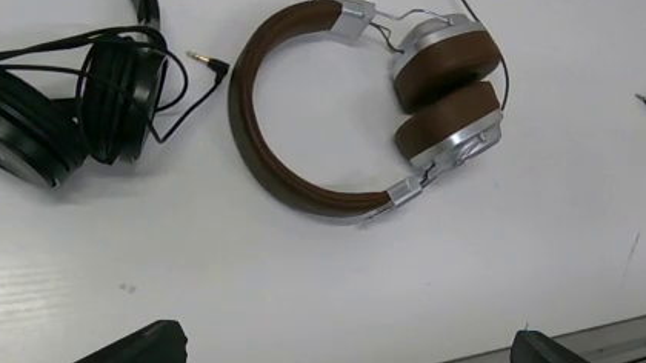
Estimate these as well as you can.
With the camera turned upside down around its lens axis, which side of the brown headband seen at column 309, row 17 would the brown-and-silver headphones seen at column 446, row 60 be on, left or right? left
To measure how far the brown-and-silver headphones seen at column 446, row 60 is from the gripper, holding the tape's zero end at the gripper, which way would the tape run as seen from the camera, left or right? right
